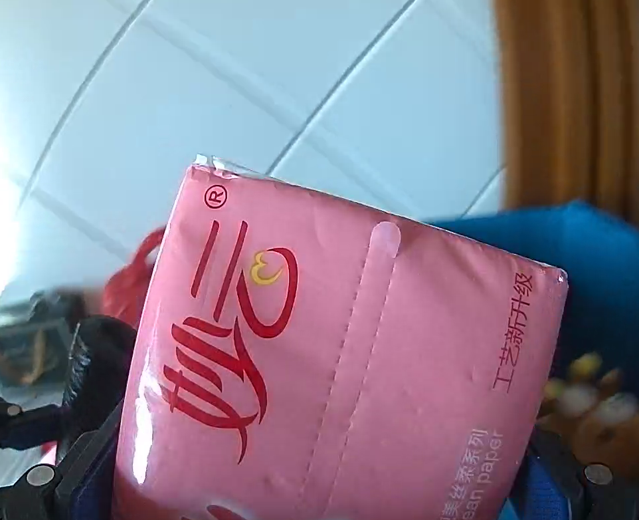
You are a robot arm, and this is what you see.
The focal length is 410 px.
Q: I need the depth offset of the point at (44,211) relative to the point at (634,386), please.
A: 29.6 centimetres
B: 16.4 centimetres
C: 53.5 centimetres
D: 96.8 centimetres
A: A
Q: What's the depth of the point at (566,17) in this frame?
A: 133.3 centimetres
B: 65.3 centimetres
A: B
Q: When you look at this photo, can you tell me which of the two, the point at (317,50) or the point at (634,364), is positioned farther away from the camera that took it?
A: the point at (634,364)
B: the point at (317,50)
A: B
